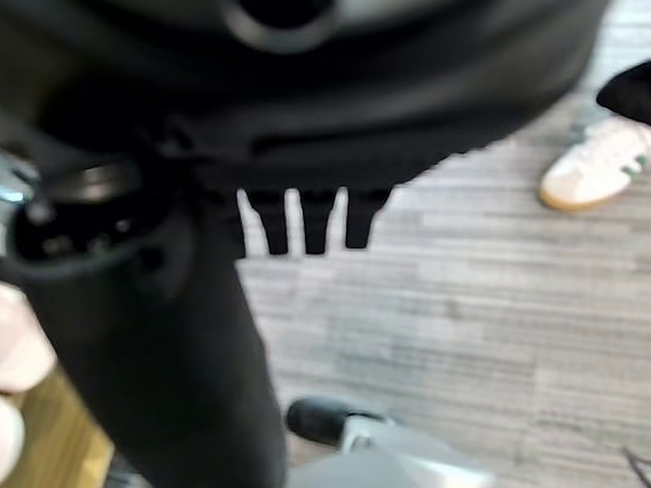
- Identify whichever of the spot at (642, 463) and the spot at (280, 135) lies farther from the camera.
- The spot at (642, 463)
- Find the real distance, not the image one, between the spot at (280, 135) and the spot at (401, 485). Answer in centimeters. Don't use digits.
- Nineteen centimetres
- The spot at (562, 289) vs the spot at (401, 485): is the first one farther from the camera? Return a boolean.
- True
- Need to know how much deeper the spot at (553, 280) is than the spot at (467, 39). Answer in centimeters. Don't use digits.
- Fifty-three centimetres
